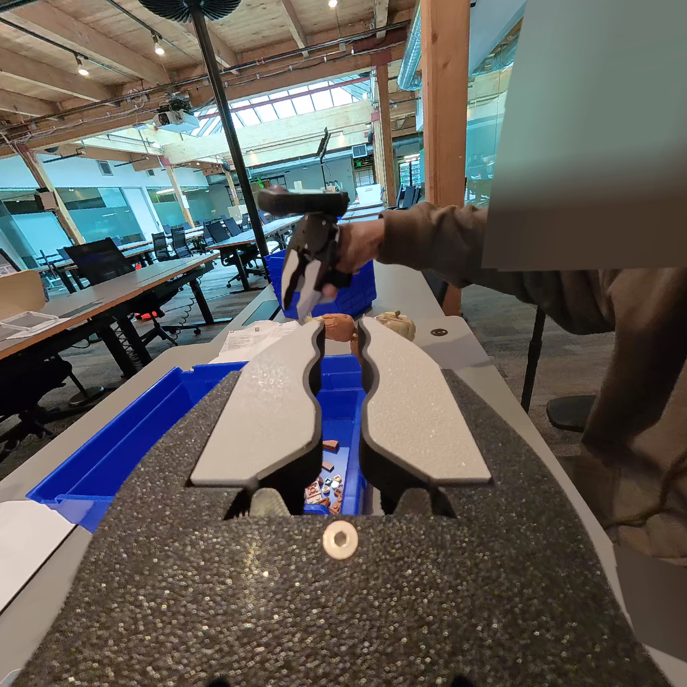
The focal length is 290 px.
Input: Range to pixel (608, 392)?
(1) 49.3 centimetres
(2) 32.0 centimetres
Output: (2)
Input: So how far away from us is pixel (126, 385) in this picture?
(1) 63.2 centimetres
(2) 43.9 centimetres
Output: (1)
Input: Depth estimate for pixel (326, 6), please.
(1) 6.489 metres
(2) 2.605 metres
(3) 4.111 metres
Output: (3)
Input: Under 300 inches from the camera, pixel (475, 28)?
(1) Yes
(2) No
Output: (1)
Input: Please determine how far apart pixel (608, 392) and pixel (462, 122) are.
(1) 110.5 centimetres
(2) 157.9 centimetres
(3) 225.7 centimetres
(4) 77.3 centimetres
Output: (2)
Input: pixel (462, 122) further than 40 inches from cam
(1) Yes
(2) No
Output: (1)
